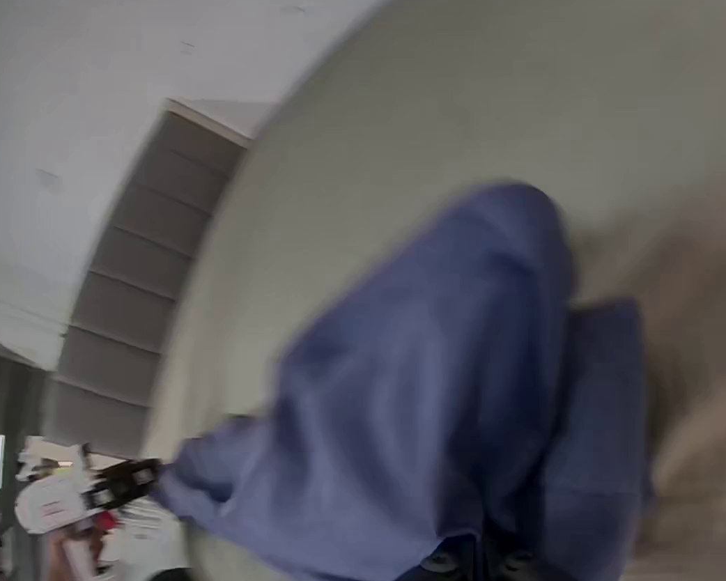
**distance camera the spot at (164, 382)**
102.3cm

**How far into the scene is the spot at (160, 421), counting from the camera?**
91.8cm

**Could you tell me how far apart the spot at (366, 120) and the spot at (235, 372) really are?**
32.5cm

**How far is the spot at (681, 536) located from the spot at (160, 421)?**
107.5cm

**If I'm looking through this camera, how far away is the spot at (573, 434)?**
9.8cm

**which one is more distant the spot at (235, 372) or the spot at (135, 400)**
the spot at (135, 400)

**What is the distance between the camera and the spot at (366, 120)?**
43.7cm

